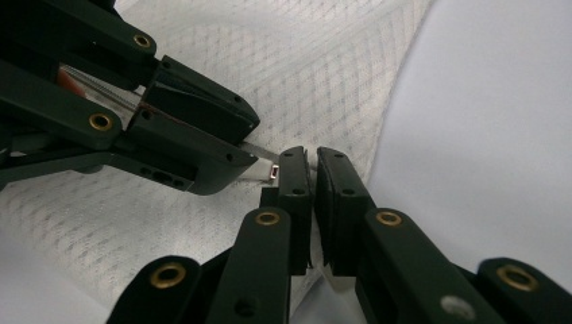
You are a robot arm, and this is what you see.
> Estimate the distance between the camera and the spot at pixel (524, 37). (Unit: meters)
~0.136m.
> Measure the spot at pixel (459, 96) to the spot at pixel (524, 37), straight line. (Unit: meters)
~0.048m.
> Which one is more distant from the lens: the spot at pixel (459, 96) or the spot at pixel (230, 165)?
The spot at pixel (459, 96).
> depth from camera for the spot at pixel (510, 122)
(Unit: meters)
~0.118m.
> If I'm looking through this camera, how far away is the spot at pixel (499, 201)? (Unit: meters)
~0.105m.
